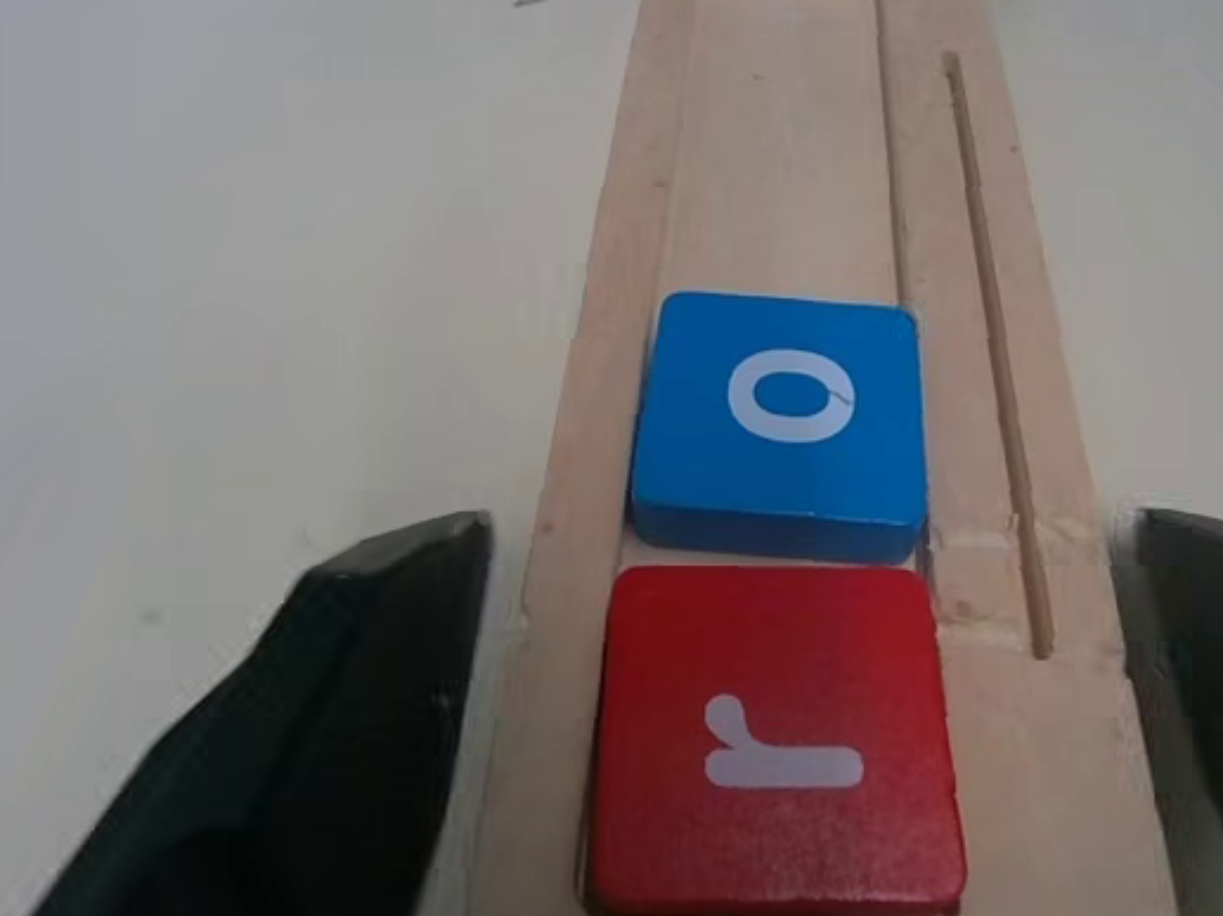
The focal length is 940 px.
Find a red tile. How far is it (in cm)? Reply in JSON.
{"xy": [824, 817], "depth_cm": 7.9}
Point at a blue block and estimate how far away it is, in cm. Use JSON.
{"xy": [781, 403], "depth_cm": 10.6}
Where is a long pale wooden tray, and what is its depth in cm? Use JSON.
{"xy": [814, 143], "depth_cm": 15.3}
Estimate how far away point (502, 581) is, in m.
0.111
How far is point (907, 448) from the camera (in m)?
0.103
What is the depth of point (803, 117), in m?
0.157
